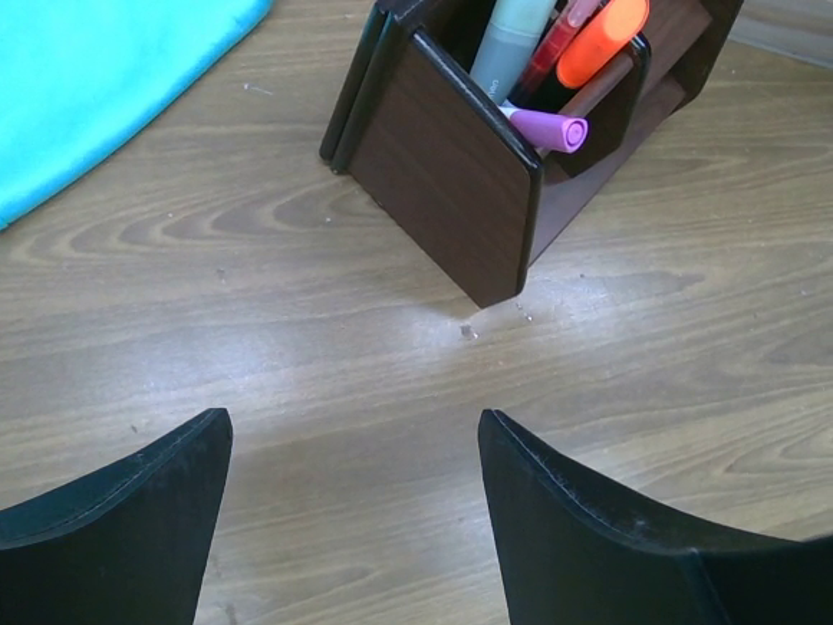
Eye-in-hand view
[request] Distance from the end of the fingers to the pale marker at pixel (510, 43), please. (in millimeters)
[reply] 183 mm
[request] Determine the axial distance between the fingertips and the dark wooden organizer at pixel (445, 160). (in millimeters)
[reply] 148 mm
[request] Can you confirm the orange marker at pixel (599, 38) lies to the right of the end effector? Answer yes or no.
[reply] yes
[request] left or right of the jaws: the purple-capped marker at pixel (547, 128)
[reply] right
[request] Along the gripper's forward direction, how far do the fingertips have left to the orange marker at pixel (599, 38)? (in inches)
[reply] 5.7 in
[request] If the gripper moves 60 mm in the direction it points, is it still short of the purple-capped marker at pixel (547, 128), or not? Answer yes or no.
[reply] yes
